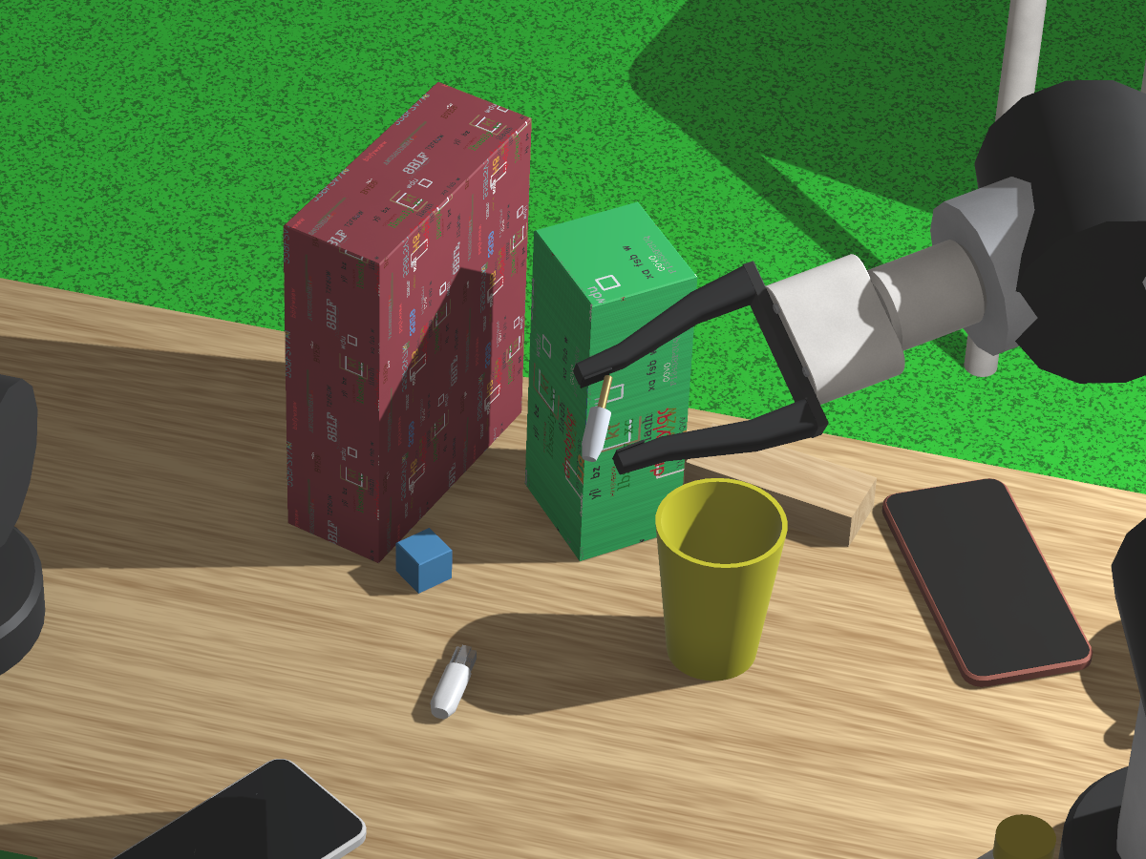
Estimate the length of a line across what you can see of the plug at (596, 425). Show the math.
True size: about 4.3 cm
Endpoints: (588, 460), (609, 375)
Size in the image = sqrt((609 - 588)^2 + (460 - 375)^2) = 88 px
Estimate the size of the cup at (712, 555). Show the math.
True size: about 11.2 cm
Endpoints: (684, 672), (732, 479)
Size in the image = sqrt((732 - 684)^2 + (672 - 479)^2) = 199 px
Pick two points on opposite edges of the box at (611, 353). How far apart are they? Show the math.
True size: about 20.7 cm
Endpoints: (604, 553), (617, 207)
Size in the image = sqrt((617 - 604)^2 + (553 - 207)^2) = 346 px
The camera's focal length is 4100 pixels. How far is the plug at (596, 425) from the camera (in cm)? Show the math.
Distance from the camera = focal length * true size / size in the image = 4100 * 4.3 / 88 = 200.3 cm
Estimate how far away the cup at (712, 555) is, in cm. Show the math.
Distance from the camera = focal length * true size / size in the image = 4100 * 11.2 / 199 = 230.8 cm
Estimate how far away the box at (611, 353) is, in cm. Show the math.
Distance from the camera = focal length * true size / size in the image = 4100 * 20.7 / 346 = 245.3 cm
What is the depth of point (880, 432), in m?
3.39
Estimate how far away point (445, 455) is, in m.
2.38
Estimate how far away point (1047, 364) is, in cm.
197.9
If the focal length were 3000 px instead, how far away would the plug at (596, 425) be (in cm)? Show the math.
Distance from the camera = focal length * true size / size in the image = 3000 * 4.3 / 88 = 146.6 cm
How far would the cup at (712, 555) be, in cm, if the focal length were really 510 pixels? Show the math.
Distance from the camera = focal length * true size / size in the image = 510 * 11.2 / 199 = 28.7 cm
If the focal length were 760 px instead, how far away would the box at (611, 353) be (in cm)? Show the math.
Distance from the camera = focal length * true size / size in the image = 760 * 20.7 / 346 = 45.5 cm
